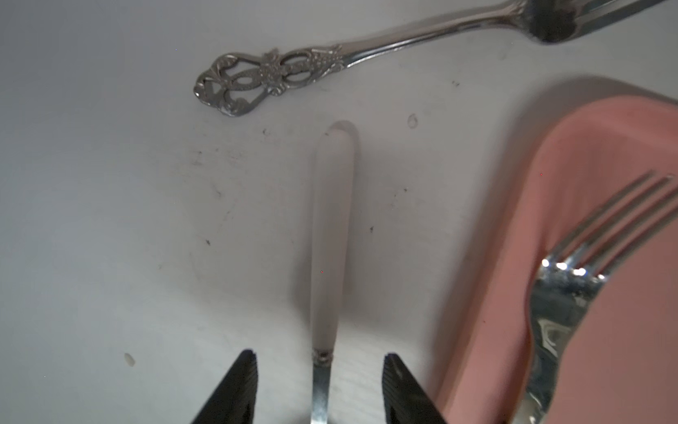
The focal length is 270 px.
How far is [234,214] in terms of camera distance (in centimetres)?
12.2

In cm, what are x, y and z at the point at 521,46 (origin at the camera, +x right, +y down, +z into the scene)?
(7.6, -6.6, 12.0)

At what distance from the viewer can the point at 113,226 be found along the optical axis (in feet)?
0.398

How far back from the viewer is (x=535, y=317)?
11.9 cm

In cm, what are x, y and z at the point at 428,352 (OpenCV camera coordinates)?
(3.9, 5.7, 12.4)

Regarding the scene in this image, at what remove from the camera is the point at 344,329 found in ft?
0.407

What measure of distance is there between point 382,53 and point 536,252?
102 millimetres

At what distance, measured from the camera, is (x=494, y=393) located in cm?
12.2

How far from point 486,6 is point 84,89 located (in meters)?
0.182

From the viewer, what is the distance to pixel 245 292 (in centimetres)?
12.3

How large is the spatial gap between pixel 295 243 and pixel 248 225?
0.023 m

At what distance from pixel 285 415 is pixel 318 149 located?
113 mm

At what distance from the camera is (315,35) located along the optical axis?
0.390 feet

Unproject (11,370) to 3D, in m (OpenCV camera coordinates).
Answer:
(-0.158, 0.072, 0.123)

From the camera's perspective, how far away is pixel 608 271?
0.392ft

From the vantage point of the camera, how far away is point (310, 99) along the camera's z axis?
0.120 meters

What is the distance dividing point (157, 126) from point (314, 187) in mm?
77

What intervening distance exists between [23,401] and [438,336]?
0.199m
